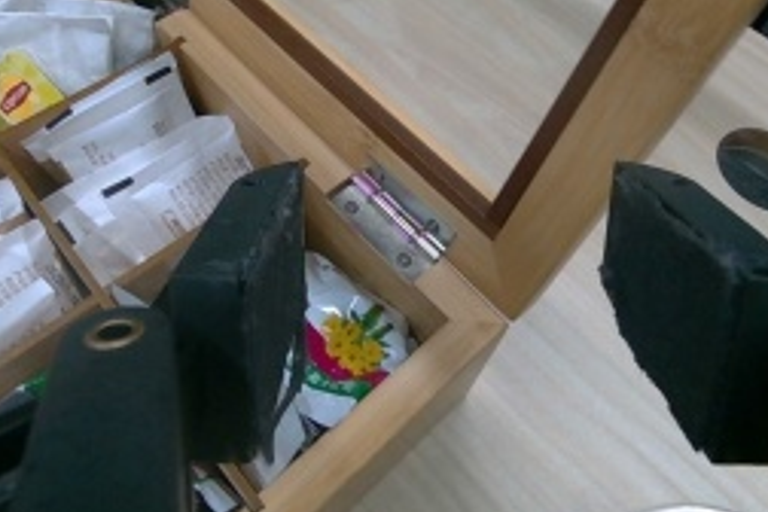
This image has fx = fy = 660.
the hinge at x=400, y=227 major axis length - 4cm
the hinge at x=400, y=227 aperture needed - 2cm
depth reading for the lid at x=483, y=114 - 19cm
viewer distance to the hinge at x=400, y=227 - 20cm
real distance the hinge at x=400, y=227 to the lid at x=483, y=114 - 4cm
